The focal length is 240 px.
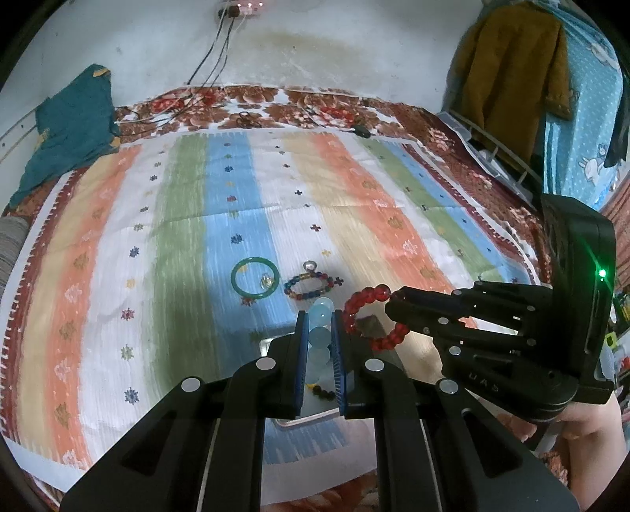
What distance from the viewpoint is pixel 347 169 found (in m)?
0.619

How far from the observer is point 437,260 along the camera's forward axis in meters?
0.468

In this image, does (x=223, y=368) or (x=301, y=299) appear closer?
(x=223, y=368)

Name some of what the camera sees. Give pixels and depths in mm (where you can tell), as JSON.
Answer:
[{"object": "multicoloured bead bracelet", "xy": [309, 286]}, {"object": "pale blue bead bracelet", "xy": [320, 335]}, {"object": "green bangle", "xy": [255, 281]}, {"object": "small silvery ring", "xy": [310, 266]}, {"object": "striped bedspread", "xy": [354, 189], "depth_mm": 561}]

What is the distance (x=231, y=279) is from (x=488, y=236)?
0.681 meters

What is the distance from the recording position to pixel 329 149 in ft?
2.231

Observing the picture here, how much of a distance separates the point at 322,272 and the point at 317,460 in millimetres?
273

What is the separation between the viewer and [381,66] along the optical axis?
862mm

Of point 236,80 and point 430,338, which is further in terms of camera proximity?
point 236,80

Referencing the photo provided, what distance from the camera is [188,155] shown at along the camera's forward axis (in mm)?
525

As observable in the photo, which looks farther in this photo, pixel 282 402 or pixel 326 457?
pixel 326 457

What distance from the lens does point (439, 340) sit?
0.127 m

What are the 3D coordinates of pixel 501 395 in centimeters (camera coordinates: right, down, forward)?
(8.4, 6.3, 7.5)

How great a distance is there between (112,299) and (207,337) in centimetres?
17.3

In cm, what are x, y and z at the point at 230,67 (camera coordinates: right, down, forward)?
(-36.3, -78.3, 70.3)

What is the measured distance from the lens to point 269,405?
0.205ft

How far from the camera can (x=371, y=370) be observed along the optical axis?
0.073m

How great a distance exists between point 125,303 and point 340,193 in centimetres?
47.6
